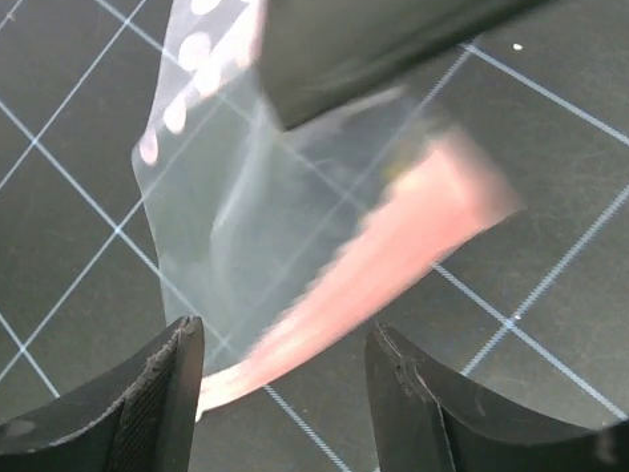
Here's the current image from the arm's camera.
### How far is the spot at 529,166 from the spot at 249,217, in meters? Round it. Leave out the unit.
0.16

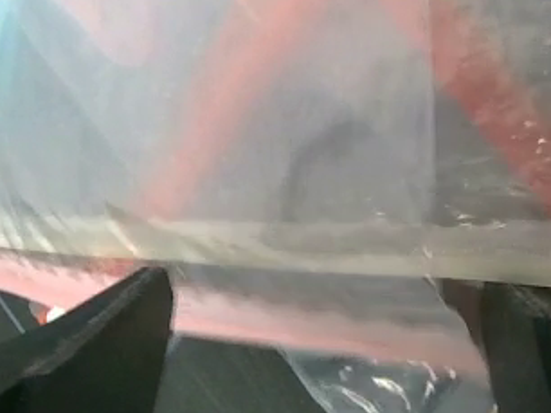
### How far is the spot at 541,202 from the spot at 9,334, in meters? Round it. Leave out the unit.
0.23

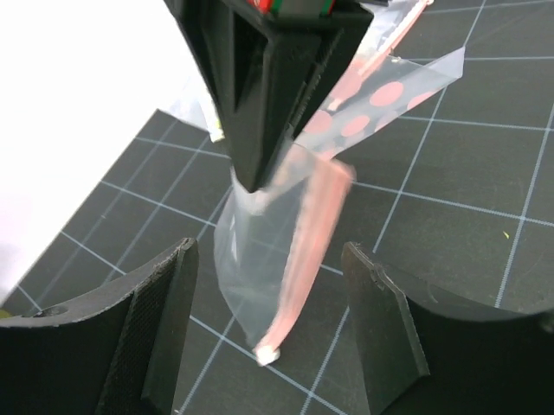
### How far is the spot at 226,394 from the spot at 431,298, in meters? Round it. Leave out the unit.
0.29

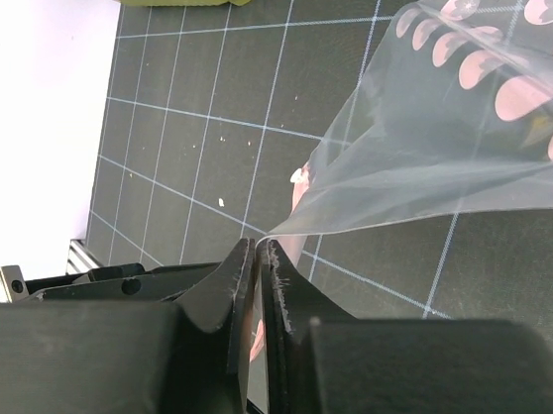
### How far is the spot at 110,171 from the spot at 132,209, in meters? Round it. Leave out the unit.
0.11

